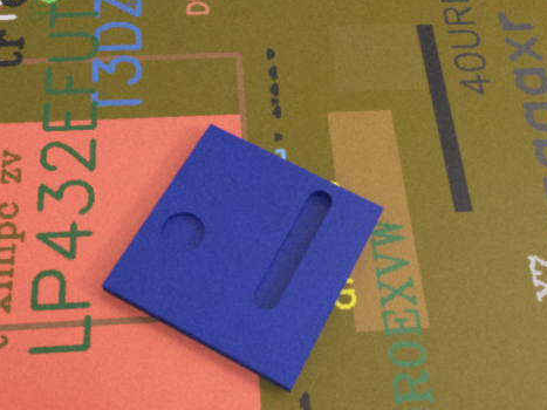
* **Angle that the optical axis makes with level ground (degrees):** 64
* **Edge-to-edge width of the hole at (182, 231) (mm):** 22
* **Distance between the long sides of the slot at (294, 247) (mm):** 13
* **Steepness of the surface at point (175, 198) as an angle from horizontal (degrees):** 0
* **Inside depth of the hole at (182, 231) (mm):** 4
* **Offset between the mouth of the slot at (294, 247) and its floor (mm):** 6
